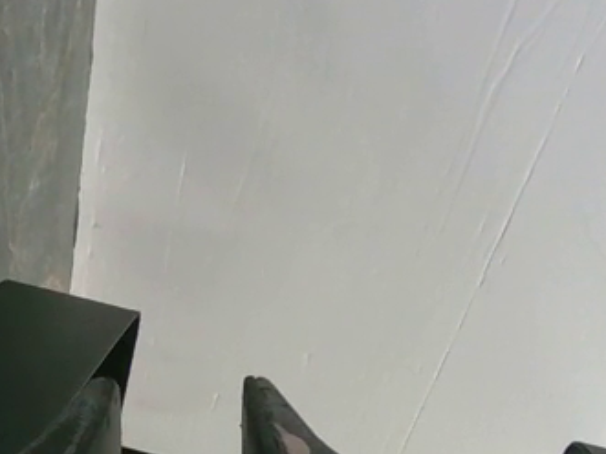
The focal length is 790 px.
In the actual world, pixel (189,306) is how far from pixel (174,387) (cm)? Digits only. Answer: 7.2
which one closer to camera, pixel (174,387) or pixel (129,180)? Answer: pixel (129,180)
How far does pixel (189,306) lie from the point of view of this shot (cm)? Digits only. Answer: 50.5
